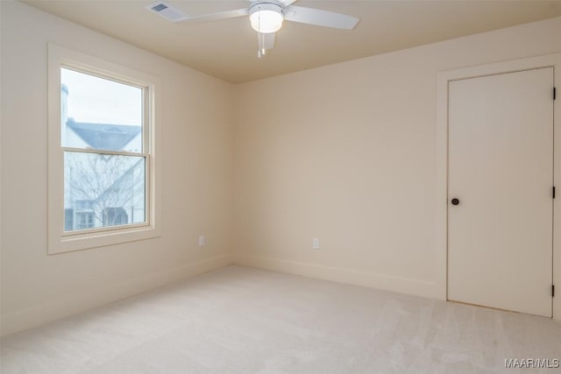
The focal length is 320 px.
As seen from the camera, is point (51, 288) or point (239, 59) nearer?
point (51, 288)

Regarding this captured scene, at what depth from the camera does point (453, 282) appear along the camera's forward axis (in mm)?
3084

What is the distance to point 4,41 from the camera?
7.78ft

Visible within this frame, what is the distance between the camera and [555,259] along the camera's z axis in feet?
8.81

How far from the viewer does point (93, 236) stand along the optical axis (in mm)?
2934

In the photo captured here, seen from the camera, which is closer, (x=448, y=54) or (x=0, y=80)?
(x=0, y=80)

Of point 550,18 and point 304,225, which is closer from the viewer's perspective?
point 550,18

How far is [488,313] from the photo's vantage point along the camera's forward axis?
9.23 ft

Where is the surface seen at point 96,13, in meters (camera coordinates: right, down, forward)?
(-1.49, -1.40, 2.61)

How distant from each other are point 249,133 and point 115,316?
8.76 ft

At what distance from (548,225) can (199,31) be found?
344 cm

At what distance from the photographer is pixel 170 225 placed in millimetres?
3660

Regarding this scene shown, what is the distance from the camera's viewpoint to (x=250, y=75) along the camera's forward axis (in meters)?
4.12

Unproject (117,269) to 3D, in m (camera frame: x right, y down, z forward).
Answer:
(-1.58, 0.80, 3.12)

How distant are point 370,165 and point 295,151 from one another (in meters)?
0.96

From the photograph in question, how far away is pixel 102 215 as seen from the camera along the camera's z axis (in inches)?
121

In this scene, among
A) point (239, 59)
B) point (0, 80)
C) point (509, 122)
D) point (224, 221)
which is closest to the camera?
point (0, 80)

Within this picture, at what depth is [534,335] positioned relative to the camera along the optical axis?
2.40 metres

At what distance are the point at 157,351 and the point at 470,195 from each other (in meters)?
2.92

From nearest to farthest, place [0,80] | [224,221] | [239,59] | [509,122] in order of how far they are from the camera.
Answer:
[0,80], [509,122], [239,59], [224,221]

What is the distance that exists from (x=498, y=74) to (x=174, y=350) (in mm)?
3480

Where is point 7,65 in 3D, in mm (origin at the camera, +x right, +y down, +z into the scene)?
(-2026, -904, 2393)

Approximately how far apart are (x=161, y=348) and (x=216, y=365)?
459 millimetres
